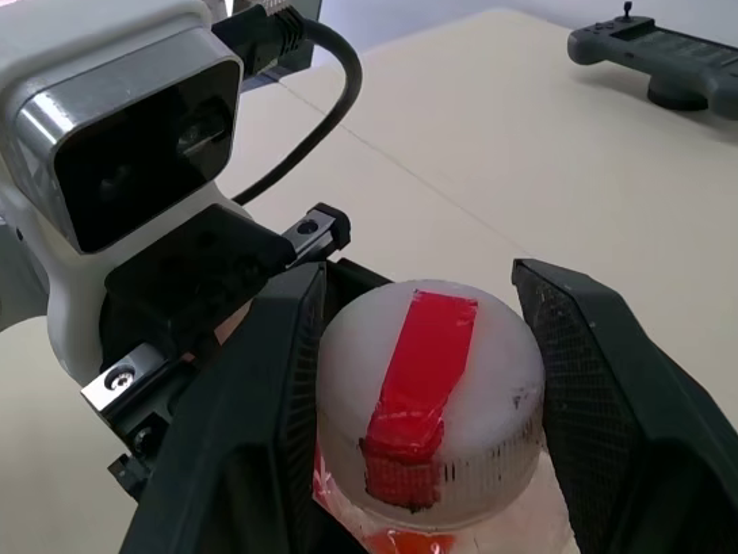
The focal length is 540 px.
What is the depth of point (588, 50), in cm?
57.0
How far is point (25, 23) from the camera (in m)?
0.09
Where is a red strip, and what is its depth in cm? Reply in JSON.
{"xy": [402, 439], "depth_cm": 7.2}
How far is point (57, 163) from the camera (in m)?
0.09
